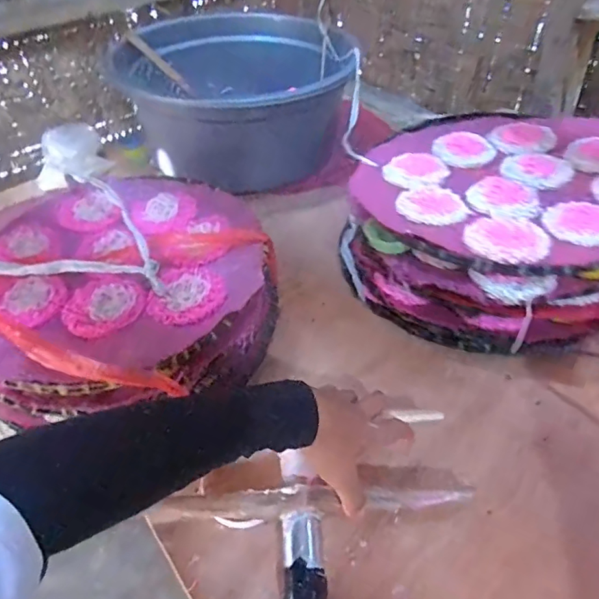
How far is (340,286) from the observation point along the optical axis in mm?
675

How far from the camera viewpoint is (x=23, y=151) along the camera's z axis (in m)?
1.097

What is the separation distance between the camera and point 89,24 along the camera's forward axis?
1.036m

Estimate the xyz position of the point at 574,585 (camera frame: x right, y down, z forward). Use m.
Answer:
(0.232, 0.241, 0.411)

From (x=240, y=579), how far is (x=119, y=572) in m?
1.027

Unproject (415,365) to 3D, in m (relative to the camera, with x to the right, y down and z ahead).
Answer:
(0.137, 0.078, 0.579)

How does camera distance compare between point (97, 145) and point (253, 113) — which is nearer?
point (253, 113)

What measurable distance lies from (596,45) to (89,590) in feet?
5.265

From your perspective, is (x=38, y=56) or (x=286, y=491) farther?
(x=38, y=56)

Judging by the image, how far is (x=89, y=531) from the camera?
1.066 feet

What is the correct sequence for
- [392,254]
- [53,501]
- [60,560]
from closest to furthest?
[53,501] → [392,254] → [60,560]

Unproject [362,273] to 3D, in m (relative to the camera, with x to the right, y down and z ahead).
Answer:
(0.082, -0.034, 0.637)

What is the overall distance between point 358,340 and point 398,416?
150 mm

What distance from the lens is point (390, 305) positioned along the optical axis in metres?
0.589

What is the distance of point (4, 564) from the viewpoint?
0.800 ft

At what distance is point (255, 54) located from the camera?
3.292 feet

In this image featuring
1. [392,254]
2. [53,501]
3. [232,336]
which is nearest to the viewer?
[53,501]

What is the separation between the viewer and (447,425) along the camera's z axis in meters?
0.521

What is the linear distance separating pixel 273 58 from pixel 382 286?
664 millimetres

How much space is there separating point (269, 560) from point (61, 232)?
1.430 feet

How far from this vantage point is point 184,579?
0.433 metres

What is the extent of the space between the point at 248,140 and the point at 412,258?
1.108 feet

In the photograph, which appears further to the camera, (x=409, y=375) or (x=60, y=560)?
(x=60, y=560)
